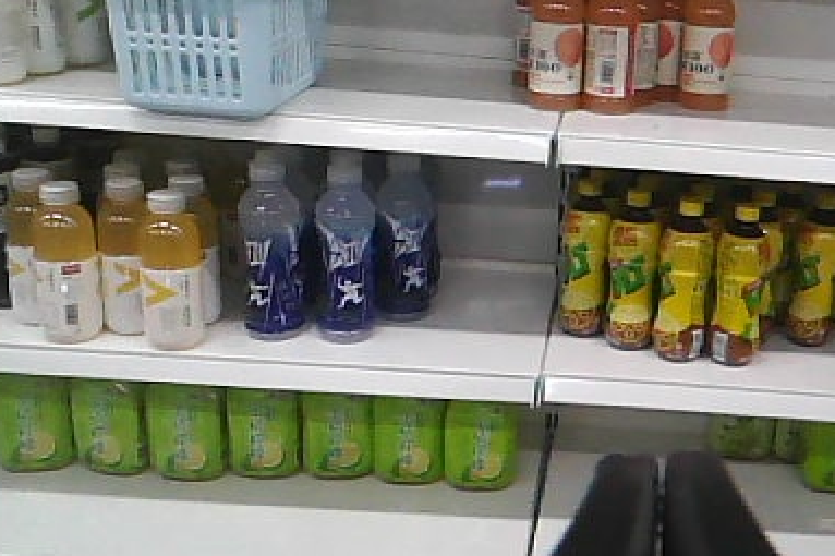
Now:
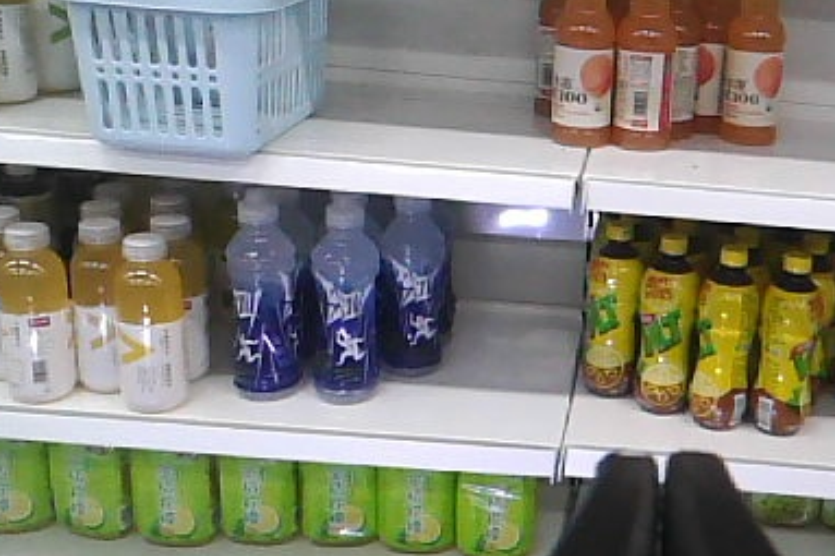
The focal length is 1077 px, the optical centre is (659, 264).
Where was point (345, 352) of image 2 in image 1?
[345, 296]
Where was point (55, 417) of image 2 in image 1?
[84, 354]
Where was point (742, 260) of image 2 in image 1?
[699, 210]
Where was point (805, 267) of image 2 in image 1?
[754, 215]
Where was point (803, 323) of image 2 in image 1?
[753, 265]
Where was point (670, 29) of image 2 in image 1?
[633, 6]
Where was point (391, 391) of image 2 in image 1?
[386, 332]
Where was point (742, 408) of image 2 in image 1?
[699, 342]
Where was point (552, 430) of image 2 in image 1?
[531, 363]
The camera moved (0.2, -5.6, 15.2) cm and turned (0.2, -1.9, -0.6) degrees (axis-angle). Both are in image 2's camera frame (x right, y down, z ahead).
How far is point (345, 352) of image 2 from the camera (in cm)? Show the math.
In image 1: (345, 296)
Lens distortion: small
Corrected for the turn = (345, 296) rotated by (-0.2, 1.9, 0.6) degrees = (383, 296)
Disparity in y = 296 - 352 = -56 px
Pixels from centre = 296 - 264 = 32 px
Depth = (focal length · move down - pixels from centre · move ahead) / disparity = (1077 · (-5.6) - 32 · 15.2) / (-56) = (-6031.2 - 486.4) / (-56) = -6517.6 / (-56) = 116.4 cm
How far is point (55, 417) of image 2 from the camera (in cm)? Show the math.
In image 1: (84, 354)
Lens distortion: small
Corrected for the turn = (84, 354) rotated by (-0.2, 1.9, 0.6) degrees = (128, 350)
Disparity in x = 128 - 55 = 73 px
Pixels from centre = 128 - 659 = -531 px
Depth = (focal length · move right - pixels from centre · move ahead) / disparity = (1077 · 0.2 - (-531) · 15.2) / 73 = (215.4 - (-8071.2)) / 73 = 8286.6 / 73 = 113.5 cm
